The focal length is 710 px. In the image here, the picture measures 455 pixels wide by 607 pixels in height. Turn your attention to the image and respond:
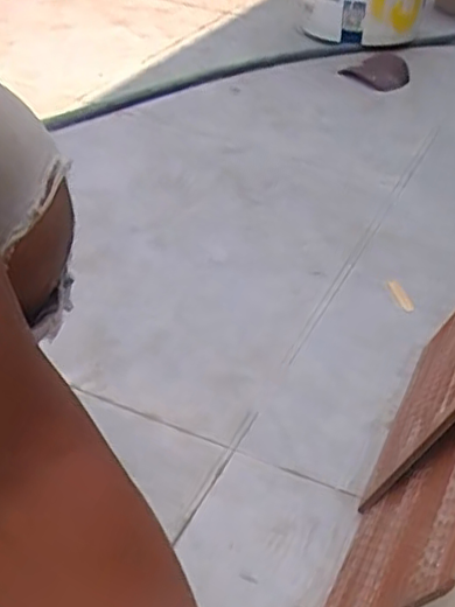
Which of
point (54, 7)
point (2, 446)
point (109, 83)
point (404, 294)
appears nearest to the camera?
point (2, 446)

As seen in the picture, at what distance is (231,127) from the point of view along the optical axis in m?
1.23

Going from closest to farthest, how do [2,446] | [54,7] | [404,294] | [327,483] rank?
1. [2,446]
2. [327,483]
3. [404,294]
4. [54,7]

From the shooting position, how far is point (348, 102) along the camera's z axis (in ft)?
4.34

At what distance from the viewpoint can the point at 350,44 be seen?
4.823ft

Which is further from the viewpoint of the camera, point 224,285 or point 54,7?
point 54,7

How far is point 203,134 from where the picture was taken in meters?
1.20

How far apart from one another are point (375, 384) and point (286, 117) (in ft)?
2.18

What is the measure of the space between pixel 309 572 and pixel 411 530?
113 millimetres

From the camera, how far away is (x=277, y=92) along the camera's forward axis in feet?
4.37

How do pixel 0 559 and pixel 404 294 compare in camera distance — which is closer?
pixel 0 559

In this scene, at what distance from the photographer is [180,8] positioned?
1.62m

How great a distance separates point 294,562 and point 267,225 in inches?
20.59

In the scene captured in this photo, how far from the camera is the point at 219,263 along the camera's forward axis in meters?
0.93

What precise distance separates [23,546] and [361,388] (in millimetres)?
526

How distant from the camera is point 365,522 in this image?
1.970ft

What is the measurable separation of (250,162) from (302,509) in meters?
0.65

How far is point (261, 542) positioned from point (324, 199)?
1.922 ft

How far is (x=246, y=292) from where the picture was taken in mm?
882

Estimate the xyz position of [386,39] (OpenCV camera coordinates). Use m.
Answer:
(0.336, -0.549, 1.527)

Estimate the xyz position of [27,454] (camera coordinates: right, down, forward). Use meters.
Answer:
(-0.076, 0.058, 0.276)

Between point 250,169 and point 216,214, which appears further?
point 250,169

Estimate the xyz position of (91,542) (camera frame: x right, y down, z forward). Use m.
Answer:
(-0.055, 0.097, 0.286)
